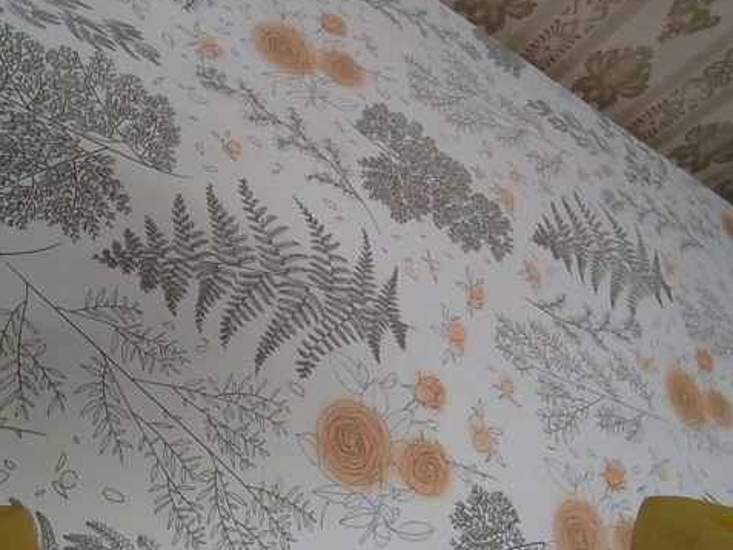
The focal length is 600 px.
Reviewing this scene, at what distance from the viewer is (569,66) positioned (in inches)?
22.25

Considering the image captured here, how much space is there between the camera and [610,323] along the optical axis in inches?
16.91

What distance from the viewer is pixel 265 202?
0.995 ft

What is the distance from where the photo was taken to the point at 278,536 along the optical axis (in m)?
0.230

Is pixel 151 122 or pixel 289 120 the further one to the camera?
pixel 289 120

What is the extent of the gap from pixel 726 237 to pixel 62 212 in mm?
598

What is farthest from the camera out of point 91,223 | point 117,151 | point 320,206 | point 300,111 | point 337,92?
point 337,92

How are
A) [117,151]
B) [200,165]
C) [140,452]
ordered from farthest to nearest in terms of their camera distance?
[200,165]
[117,151]
[140,452]

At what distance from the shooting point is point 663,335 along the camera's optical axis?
46.0 cm

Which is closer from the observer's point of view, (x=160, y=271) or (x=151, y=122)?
(x=160, y=271)

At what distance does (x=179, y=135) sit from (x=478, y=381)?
20.3 cm

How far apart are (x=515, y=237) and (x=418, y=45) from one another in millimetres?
161

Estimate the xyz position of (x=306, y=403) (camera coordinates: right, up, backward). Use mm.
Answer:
(-27, -57, -264)

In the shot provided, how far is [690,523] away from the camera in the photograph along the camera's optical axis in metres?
0.081

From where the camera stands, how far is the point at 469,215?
0.393 metres

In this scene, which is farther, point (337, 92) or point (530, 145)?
point (530, 145)

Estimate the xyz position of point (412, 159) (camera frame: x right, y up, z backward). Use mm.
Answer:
(28, 73, -386)

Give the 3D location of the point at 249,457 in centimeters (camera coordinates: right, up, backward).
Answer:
(-4.8, -7.4, -23.8)

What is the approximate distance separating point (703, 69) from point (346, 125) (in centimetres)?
37.7

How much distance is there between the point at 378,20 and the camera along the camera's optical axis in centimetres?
43.6

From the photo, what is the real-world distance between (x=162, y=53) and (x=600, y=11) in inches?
14.99

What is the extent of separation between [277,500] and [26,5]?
9.99 inches

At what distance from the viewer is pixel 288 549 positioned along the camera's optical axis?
0.230 metres
